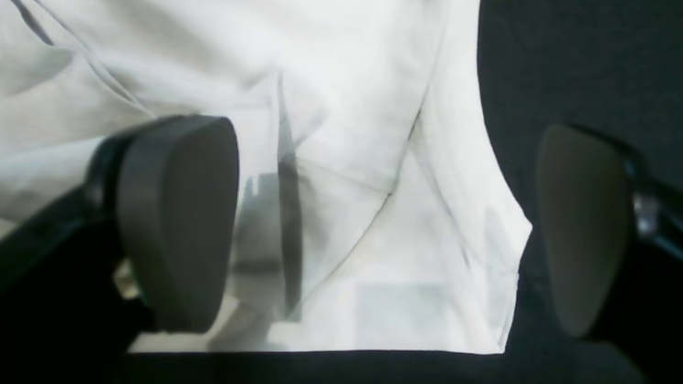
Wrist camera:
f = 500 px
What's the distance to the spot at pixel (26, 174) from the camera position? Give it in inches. Maybe 7.5 in.
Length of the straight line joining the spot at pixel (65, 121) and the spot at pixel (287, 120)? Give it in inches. About 3.3 in, straight-line.
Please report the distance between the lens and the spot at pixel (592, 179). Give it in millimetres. It's about 75 mm away.
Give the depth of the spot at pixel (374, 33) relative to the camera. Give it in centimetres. Around 19.8 cm.
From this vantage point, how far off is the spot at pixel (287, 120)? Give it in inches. Approximately 7.9 in.
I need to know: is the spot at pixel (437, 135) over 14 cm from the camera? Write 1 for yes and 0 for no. 1
